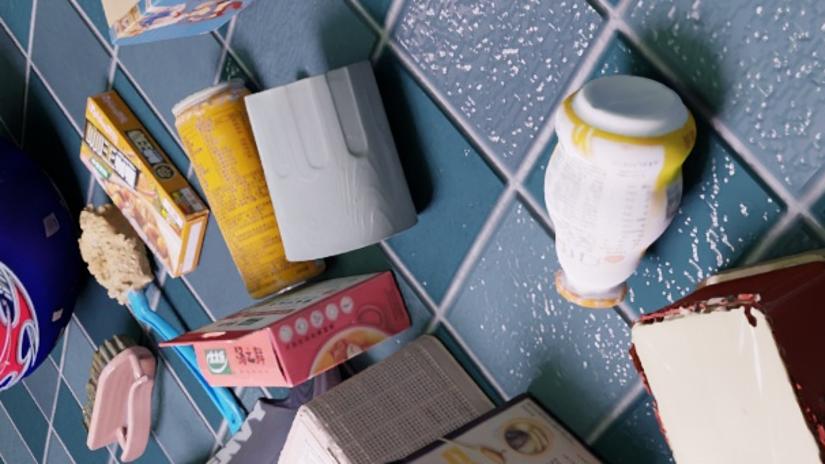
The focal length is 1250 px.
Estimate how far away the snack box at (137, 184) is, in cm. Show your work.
Edge pixels: (86, 110), (200, 256)
True size across the view ≈ 15.4 cm
Size in pixels = √((200 - 86)² + (256 - 110)²) = 185 px
Distance from the camera = focal length · true size / size in pixels = 1250 · 15.4 / 185 = 104.1 cm
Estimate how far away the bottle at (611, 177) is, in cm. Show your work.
Edge pixels: (635, 76), (592, 307)
True size across the view ≈ 11.1 cm
Size in pixels = √((635 - 592)² + (307 - 76)²) = 235 px
Distance from the camera = focal length · true size / size in pixels = 1250 · 11.1 / 235 = 59.0 cm
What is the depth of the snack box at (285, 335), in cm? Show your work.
Edge pixels: (201, 373), (399, 289)
True size across the view ≈ 14.4 cm
Size in pixels = √((399 - 201)² + (373 - 289)²) = 215 px
Distance from the camera = focal length · true size / size in pixels = 1250 · 14.4 / 215 = 83.7 cm
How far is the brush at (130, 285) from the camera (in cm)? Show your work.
Edge pixels: (89, 205), (232, 433)
True size across the view ≈ 23.7 cm
Size in pixels = √((232 - 89)² + (433 - 205)²) = 269 px
Distance from the camera = focal length · true size / size in pixels = 1250 · 23.7 / 269 = 110.1 cm
